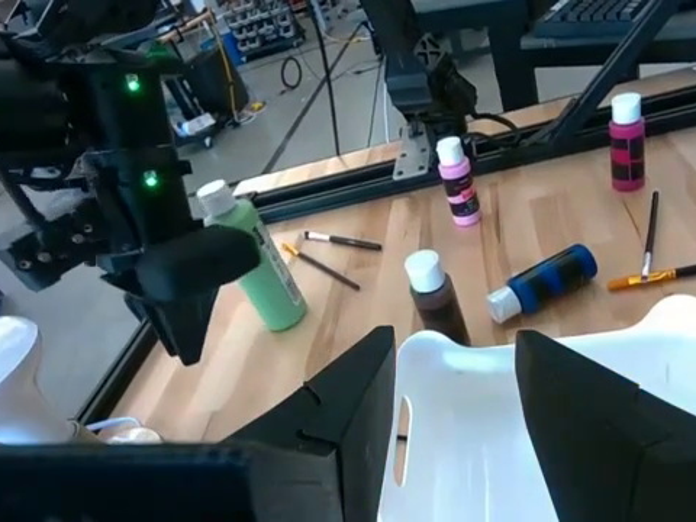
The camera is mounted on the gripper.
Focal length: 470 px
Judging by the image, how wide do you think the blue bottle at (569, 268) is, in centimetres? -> 3.1 centimetres
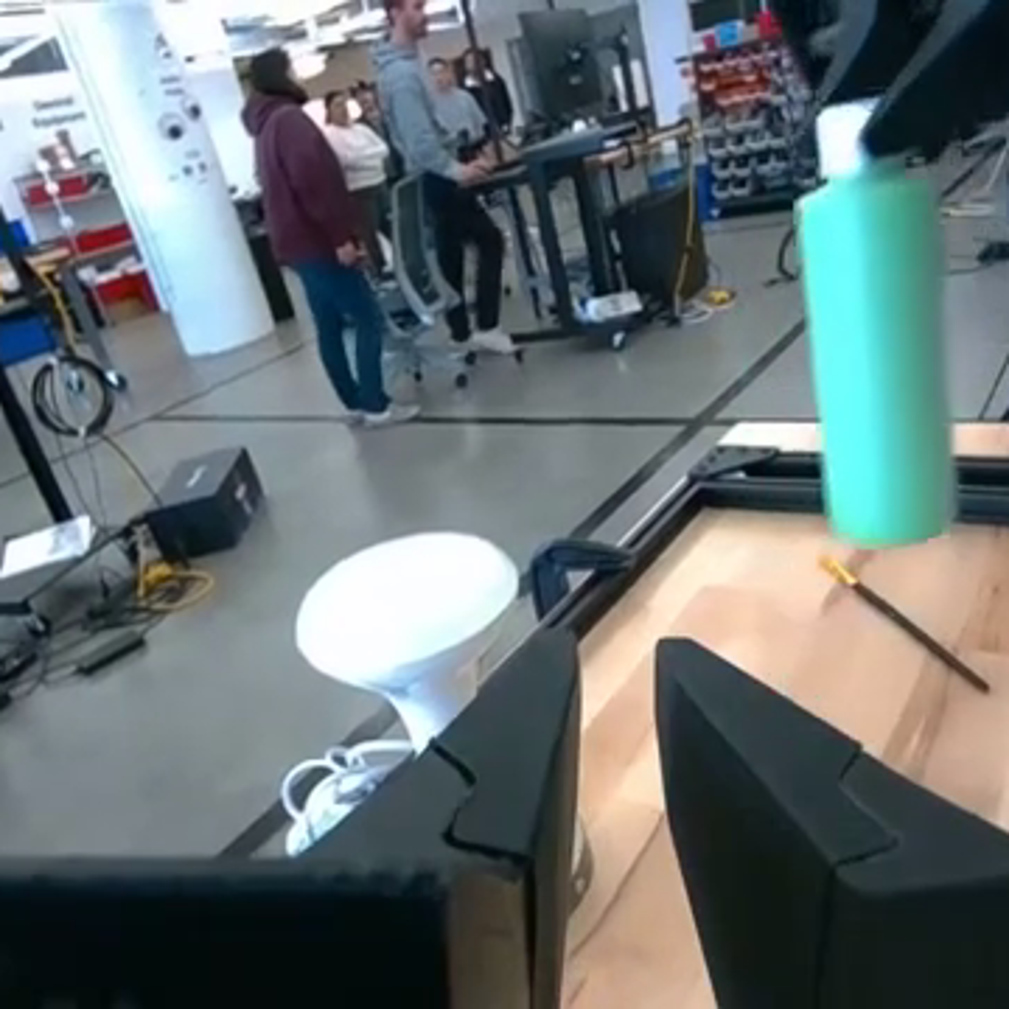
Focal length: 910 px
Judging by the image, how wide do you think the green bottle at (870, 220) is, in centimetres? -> 4.9 centimetres
